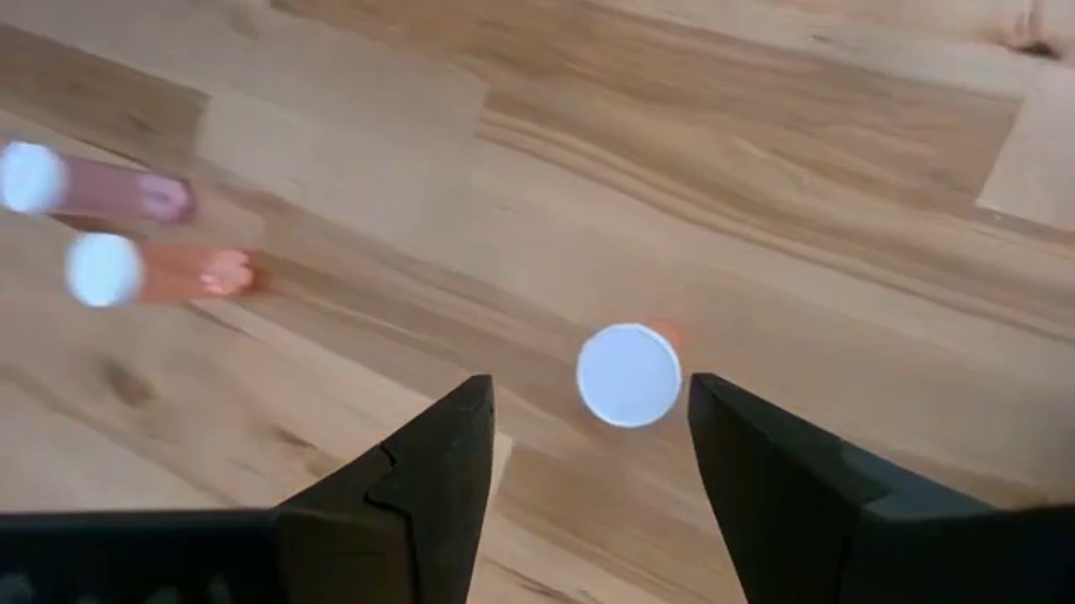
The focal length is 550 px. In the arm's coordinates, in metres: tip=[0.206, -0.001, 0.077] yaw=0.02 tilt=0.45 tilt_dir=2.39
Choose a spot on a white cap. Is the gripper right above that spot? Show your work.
White cap: at (629, 376)
Where the gripper would land: (630, 369)
Offset right in the image ≈ 0.000 m
Offset up in the image ≈ -0.002 m
Image right, in the arm's axes = (cos(yaw), sin(yaw)) = (cos(0.02), sin(0.02)) = (1.000, 0.020)
Image up, in the arm's axes = (-sin(yaw), cos(yaw)) = (-0.020, 1.000)
Move = offset right × image right + offset up × image up = 0.000 × (1.000, 0.020) + (-0.002) × (-0.020, 1.000) = (0.000, -0.002) m
Goal = tip + move = (0.206, -0.001) + (0.000, -0.002) = (0.206, -0.003) m
Distance to move = √(0.000² + (-0.002)²) = 0.002 m
Lined up (within 0.02 m)? 0.002 < 0.02, so yes
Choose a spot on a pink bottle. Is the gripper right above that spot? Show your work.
Pink bottle: at (54, 183)
Where the gripper would land: (630, 369)
Offset right in the image ≈ -0.216 m
Offset up in the image ≈ 0.057 m
Image right, in the arm's axes = (cos(yaw), sin(yaw)) = (cos(0.02), sin(0.02)) = (1.000, 0.020)
Image up, in the arm's axes = (-sin(yaw), cos(yaw)) = (-0.020, 1.000)
Move = offset right × image right + offset up × image up = -0.216 × (1.000, 0.020) + 0.057 × (-0.020, 1.000) = (-0.217, 0.053) m
Goal = tip + move = (0.206, -0.001) + (-0.217, 0.053) = (-0.011, 0.052) m
Distance to move = √((-0.217)² + 0.053²) = 0.223 m
Lined up (within 0.02 m)? 0.223 ≥ 0.02, so no
